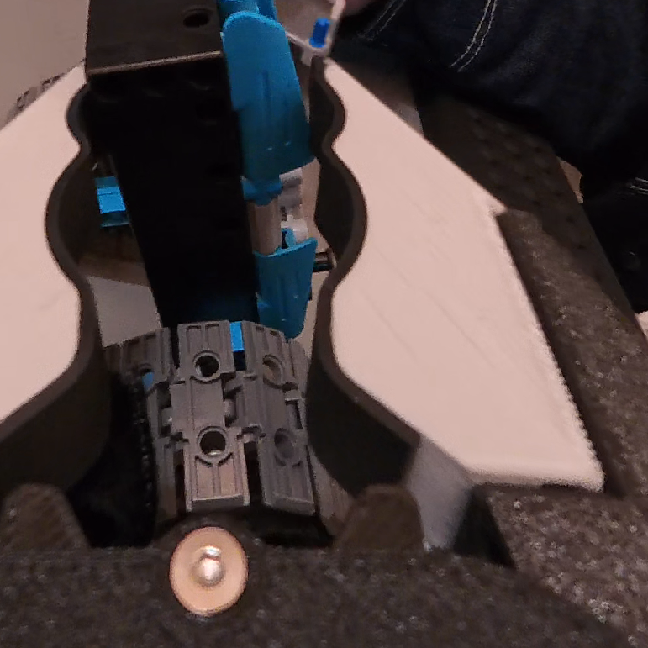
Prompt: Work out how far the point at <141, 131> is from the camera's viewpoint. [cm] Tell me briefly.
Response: It's roughly 11.3 cm from the lens.

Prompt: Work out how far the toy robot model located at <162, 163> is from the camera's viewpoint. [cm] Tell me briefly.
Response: It's roughly 12.0 cm from the lens.

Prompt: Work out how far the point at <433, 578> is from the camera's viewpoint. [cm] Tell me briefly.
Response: It's roughly 6.0 cm from the lens.

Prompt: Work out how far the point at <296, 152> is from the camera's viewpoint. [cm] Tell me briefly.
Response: It's roughly 12.9 cm from the lens.

